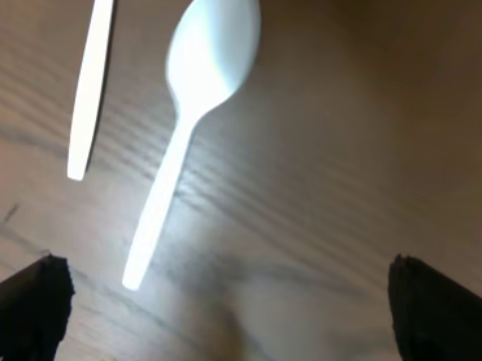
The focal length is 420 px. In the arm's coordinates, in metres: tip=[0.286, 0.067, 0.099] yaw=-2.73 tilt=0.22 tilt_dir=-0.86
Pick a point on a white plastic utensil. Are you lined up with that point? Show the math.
White plastic utensil: at (215, 40)
Spot straight below the gripper: (239, 143)
Offset right in the picture ≈ -0.012 m
Offset up in the picture ≈ 0.050 m
Picture right, in the arm's axes = (cos(yaw), sin(yaw)) = (cos(-2.73), sin(-2.73)) = (-0.916, -0.400)
Picture up, in the arm's axes = (-sin(yaw), cos(yaw)) = (0.400, -0.916)
Move = offset right * picture right + offset up * picture up = -0.012 * (-0.916, -0.400) + 0.050 * (0.400, -0.916) = (0.031, -0.041) m
Goal = tip + move = (0.286, 0.067) + (0.031, -0.041) = (0.317, 0.026) m
Distance to move = sqrt(0.031^2 + (-0.041)^2) = 0.051 m
Lined up (within 0.02 m)? 0.051 >= 0.02, so no
